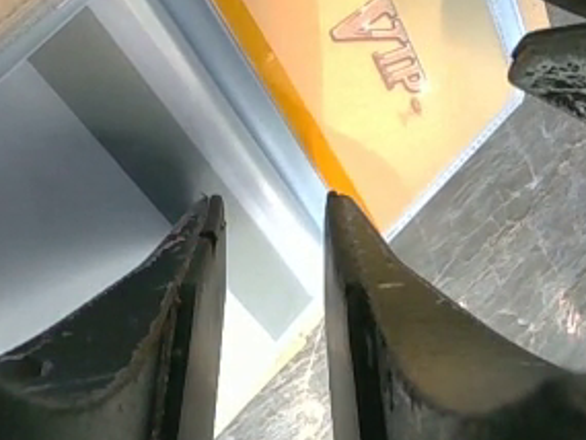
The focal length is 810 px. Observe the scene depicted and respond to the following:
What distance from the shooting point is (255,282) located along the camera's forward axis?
0.171m

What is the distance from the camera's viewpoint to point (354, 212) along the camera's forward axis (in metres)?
0.137

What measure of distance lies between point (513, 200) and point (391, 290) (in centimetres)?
13.7

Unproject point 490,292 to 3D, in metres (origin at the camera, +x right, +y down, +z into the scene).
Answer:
(0.057, 0.021, 0.238)

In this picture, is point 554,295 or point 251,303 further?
point 554,295

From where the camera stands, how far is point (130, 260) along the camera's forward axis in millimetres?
153

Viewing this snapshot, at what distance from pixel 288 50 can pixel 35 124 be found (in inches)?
1.92

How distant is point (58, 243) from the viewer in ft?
0.477

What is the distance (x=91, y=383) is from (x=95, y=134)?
7.9cm

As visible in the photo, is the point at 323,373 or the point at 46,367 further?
the point at 323,373

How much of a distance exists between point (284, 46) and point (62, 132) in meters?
0.044

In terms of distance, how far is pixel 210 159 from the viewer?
6.14 inches

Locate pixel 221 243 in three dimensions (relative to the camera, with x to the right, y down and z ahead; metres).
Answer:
(-0.012, 0.004, 0.137)

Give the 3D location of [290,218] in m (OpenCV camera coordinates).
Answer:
(0.000, -0.001, 0.170)

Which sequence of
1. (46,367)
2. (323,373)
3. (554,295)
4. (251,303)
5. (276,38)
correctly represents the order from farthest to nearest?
1. (554,295)
2. (323,373)
3. (251,303)
4. (276,38)
5. (46,367)

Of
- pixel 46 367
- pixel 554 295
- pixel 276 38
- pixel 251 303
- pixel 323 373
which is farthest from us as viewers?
pixel 554 295

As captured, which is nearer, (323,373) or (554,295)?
(323,373)

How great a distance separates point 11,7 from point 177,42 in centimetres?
3.0

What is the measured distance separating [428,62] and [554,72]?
0.125 ft

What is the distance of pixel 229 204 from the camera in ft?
0.525

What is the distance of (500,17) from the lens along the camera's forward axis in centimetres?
18.5

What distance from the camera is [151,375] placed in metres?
0.075

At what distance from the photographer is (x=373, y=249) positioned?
0.118m
